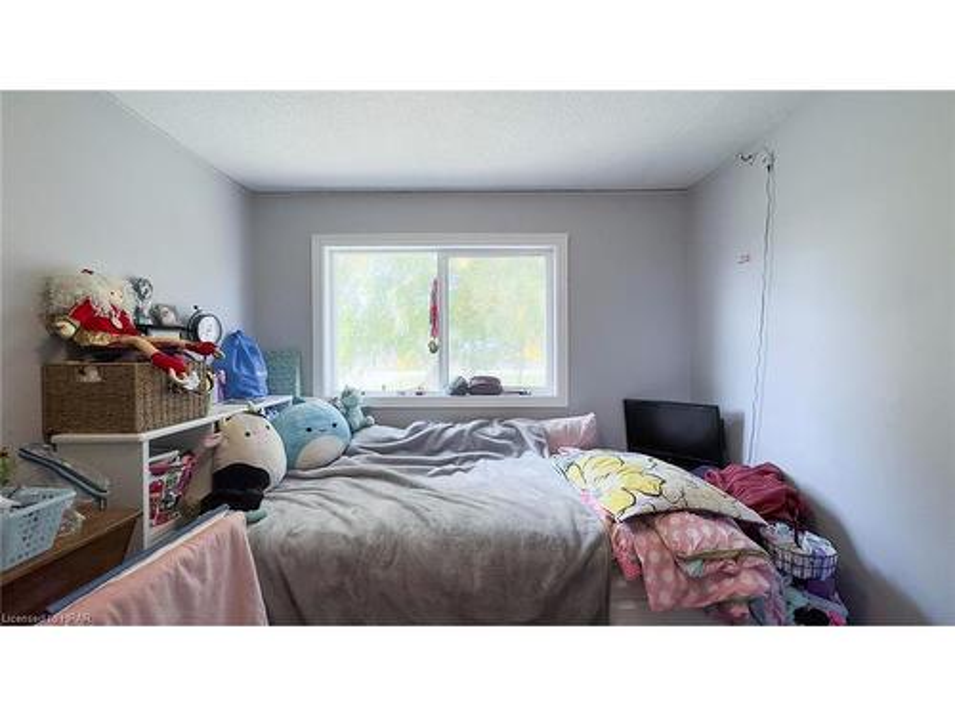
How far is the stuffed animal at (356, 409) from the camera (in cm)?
230.1
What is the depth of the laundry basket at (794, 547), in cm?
133.5
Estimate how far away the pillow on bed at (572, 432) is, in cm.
232.6
